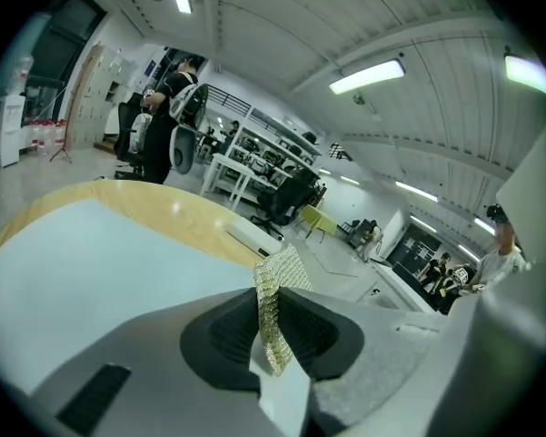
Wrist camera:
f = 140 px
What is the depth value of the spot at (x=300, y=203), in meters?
1.886 meters.
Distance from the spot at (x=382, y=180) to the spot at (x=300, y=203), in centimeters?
426.3 centimeters.
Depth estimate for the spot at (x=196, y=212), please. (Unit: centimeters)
32.5 centimeters.
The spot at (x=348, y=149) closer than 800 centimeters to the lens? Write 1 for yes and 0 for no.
1
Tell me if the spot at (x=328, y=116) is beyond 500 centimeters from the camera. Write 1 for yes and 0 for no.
0
